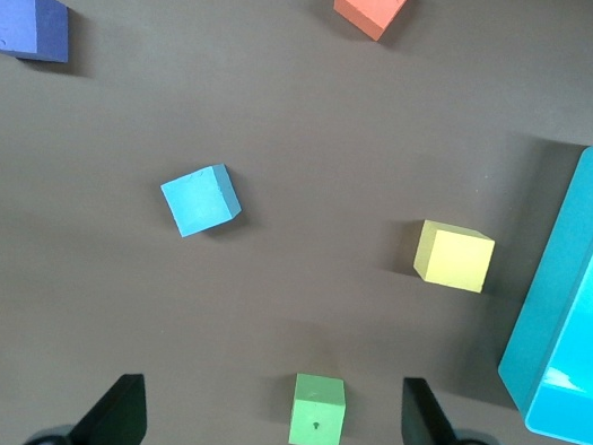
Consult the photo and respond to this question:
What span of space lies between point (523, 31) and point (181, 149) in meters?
0.405

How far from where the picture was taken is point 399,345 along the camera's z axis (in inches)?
21.53

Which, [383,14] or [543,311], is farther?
[543,311]

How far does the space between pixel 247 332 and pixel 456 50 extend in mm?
414

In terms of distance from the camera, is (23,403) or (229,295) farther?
(23,403)

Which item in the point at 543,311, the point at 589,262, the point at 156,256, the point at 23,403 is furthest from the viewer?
the point at 23,403

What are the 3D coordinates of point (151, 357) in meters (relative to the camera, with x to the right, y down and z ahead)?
(-0.187, 0.175, 0.567)

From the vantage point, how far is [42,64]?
507 millimetres

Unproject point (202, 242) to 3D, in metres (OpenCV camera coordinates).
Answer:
(-0.114, 0.024, 0.535)

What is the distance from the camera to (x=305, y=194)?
0.518 meters

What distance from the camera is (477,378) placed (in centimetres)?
55.1

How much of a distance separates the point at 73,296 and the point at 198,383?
194 millimetres

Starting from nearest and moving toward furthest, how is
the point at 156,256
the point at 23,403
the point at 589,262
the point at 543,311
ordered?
1. the point at 589,262
2. the point at 543,311
3. the point at 156,256
4. the point at 23,403

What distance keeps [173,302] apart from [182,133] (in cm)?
20.8

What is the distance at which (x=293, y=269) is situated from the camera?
0.535 metres

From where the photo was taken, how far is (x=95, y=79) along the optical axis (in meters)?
0.506

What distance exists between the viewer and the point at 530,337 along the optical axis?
0.484m

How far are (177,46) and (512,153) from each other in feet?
1.309

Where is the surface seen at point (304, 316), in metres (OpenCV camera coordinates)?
(0.010, 0.118, 0.546)

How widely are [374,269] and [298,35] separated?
0.283m

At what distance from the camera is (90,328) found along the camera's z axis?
564 millimetres

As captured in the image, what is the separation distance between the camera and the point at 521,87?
0.482 meters
